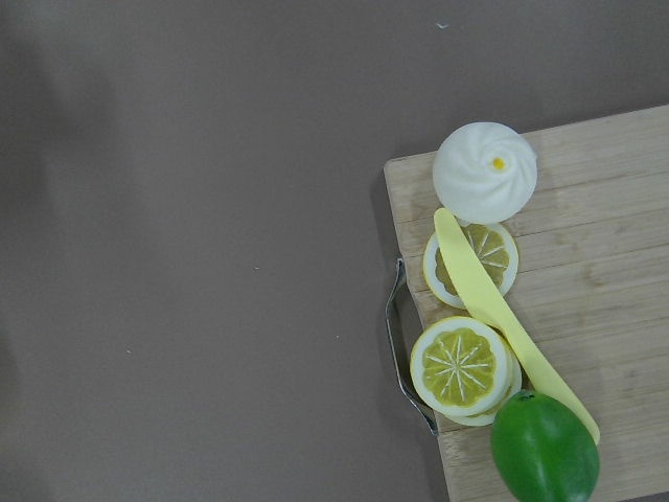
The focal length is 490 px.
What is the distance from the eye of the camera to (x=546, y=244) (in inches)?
11.92

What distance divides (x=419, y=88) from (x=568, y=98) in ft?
0.317

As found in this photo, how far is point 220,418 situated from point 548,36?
32.8cm

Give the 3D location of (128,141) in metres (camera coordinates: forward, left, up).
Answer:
(0.317, 0.135, 0.073)

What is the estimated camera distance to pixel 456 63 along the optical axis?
316mm

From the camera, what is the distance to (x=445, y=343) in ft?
0.934

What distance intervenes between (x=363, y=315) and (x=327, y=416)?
0.228 feet

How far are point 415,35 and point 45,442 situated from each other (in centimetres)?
35.9

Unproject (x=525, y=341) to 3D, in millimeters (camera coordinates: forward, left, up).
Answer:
(292, -114, -53)

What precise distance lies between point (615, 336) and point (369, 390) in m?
0.157

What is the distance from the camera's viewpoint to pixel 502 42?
12.45 inches

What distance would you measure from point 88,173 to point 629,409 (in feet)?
1.236

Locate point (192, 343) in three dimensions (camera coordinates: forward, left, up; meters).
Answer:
(0.315, 0.092, -0.058)

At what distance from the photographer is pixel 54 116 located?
31.8cm

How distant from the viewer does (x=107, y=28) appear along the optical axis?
1.043ft

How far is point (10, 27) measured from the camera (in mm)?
319

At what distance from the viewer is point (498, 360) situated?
28.3 cm

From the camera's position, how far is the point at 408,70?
0.316m
